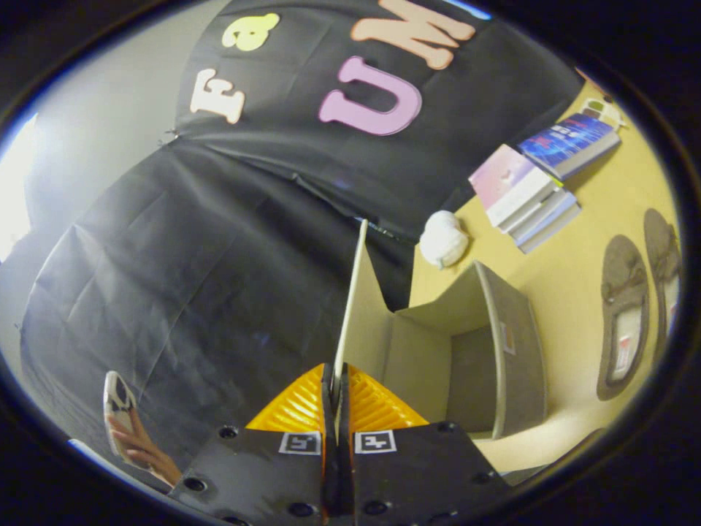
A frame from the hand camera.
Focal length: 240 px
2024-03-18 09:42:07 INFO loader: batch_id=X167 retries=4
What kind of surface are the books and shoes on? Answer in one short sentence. They are on a light, yellowish wood-look surface.
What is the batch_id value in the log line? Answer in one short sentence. The batch_id value is X167.
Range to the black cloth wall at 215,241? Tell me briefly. Estimated at 64.8 centimeters.
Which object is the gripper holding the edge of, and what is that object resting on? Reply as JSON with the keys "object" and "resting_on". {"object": "open fabric storage box", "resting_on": "table"}
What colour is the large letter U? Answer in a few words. Light purple.
